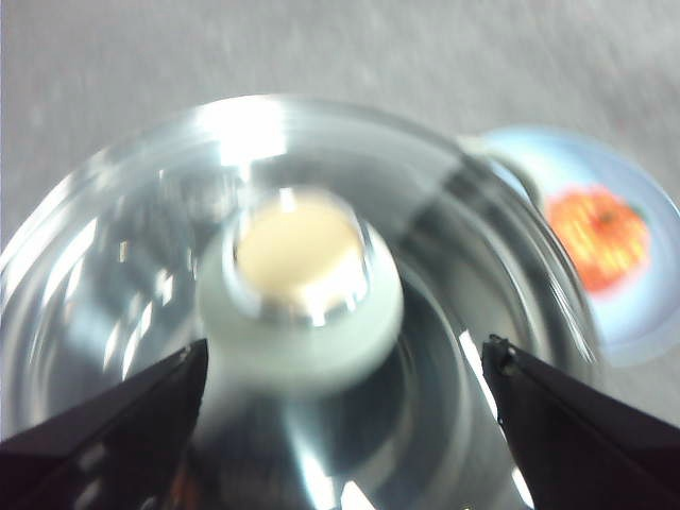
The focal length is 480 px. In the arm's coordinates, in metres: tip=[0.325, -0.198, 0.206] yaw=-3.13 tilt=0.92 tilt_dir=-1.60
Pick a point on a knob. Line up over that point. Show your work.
Knob: pixel (303, 281)
Spot straight below the gripper: (343, 384)
Error right in the picture ≈ -0.013 m
Error up in the picture ≈ 0.021 m
Picture right, in the arm's axes = (cos(yaw), sin(yaw)) = (cos(-3.13), sin(-3.13)) = (-1.000, -0.012)
Picture up, in the arm's axes = (-sin(yaw), cos(yaw)) = (0.012, -1.000)
Move = error right × picture right + error up × picture up = -0.013 × (-1.000, -0.012) + 0.021 × (0.012, -1.000) = (0.013, -0.021) m
New position = tip + move = (0.325, -0.198) + (0.013, -0.021) = (0.338, -0.219) m
Distance to move = √(0.013² + (-0.021)²) = 0.025 m
Lined up already (within 0.02 m)? 0.025 ≥ 0.02, so no
